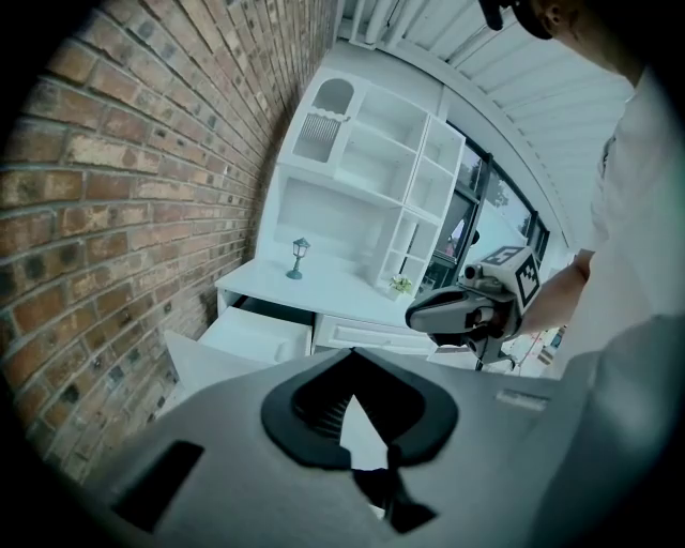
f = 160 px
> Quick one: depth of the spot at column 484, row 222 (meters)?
1.652
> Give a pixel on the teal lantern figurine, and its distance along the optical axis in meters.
column 299, row 257, 0.717 metres
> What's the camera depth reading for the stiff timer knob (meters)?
not in the image
